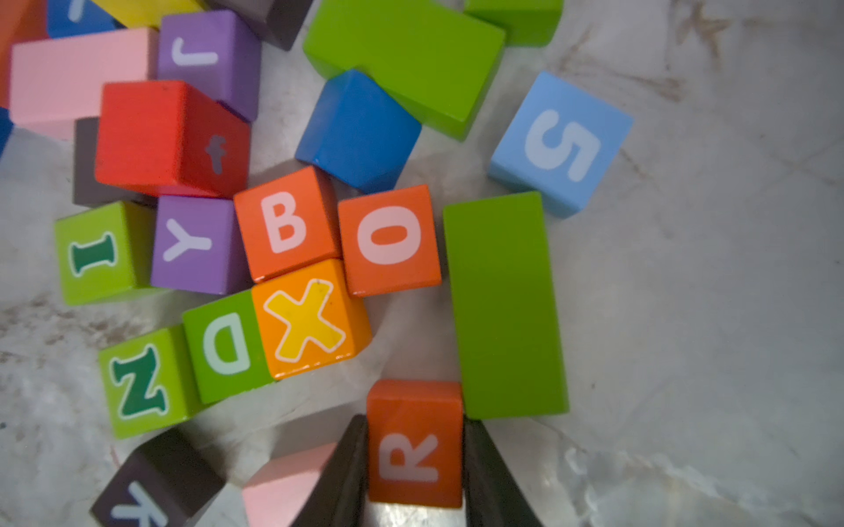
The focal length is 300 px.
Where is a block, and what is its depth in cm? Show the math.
Location: (567, 132)
Edge pixels: (513, 120), (604, 172)
Apparent size = sqrt((604 - 513)**2 + (172 - 120)**2) = 105 px
Actual size ~ 2.9 cm
Depth = focal length * actual size / apparent size = 300 * 2.9 / 105 = 8.3 cm
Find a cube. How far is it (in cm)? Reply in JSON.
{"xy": [174, 143], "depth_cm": 8.6}
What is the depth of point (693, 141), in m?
0.094
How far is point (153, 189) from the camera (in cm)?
9.5
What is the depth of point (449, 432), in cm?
8.6
